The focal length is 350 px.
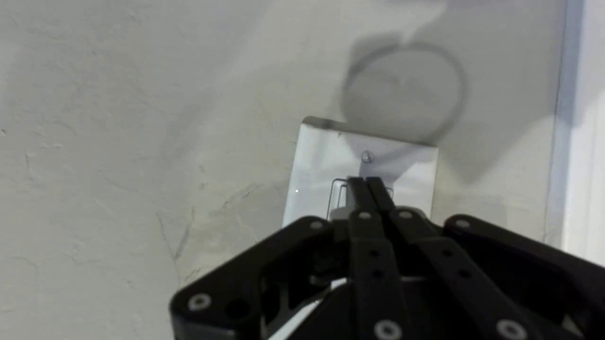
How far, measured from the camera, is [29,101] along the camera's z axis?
0.649 feet

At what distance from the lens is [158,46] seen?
20.6cm

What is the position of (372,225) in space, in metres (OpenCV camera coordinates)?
(0.024, 0.019, 0.121)

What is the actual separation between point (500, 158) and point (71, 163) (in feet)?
0.822

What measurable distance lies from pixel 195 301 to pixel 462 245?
8.5 centimetres

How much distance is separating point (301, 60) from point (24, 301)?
20.4cm

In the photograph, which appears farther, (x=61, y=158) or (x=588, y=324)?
(x=61, y=158)

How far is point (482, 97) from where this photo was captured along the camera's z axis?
0.215 metres

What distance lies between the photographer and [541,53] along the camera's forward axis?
0.722ft

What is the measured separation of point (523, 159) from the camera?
0.212m

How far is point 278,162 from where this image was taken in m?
0.203

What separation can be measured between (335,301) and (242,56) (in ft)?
0.540

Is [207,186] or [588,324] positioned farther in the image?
[207,186]

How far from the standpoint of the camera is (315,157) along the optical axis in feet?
0.656

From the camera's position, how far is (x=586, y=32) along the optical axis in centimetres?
21.8

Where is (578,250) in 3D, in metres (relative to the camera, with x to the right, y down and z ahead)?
(0.158, 0.045, 0.201)

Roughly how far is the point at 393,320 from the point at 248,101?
6.36 inches

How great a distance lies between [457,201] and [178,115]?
17.2 centimetres

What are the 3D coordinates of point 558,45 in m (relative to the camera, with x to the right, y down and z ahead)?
(0.162, -0.080, 0.221)

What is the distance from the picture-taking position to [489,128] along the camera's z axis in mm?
213
